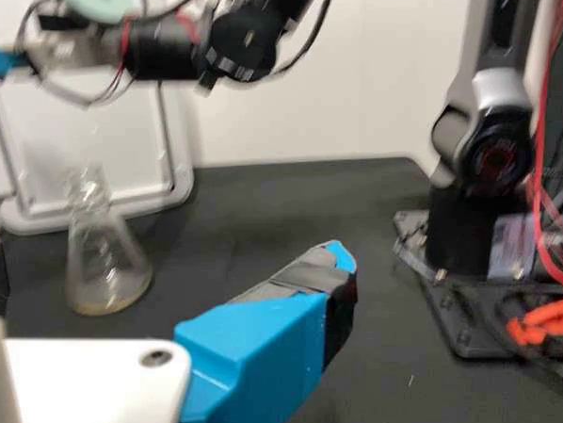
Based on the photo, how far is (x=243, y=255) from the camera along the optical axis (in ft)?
1.613

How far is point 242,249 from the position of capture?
0.509m

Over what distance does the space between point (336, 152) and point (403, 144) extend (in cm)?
13.4

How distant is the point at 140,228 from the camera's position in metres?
0.584

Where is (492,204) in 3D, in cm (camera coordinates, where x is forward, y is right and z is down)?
(37.6, 18.5, -0.6)

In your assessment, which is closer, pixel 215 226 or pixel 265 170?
pixel 215 226

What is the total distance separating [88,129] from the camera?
0.593 m

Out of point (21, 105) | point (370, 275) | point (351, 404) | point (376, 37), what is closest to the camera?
point (351, 404)

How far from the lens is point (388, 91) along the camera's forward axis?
81.5 centimetres

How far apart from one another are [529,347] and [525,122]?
0.169 m

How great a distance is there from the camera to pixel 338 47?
78.3 centimetres

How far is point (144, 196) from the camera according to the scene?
64.2cm

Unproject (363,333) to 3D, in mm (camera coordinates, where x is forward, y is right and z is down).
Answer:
(357, 69, 102)

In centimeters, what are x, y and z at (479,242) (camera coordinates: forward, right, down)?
(38.9, 18.0, 2.8)

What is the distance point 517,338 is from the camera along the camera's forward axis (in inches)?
12.82

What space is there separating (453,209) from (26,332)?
0.403 meters

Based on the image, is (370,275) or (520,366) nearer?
(520,366)

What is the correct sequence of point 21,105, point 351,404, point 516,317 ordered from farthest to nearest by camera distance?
point 21,105 > point 516,317 > point 351,404

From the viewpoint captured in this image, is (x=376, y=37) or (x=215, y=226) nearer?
(x=215, y=226)

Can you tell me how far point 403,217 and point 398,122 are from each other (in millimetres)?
347

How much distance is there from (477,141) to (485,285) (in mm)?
136

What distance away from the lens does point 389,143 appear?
0.852 m

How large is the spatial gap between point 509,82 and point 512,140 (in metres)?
0.046
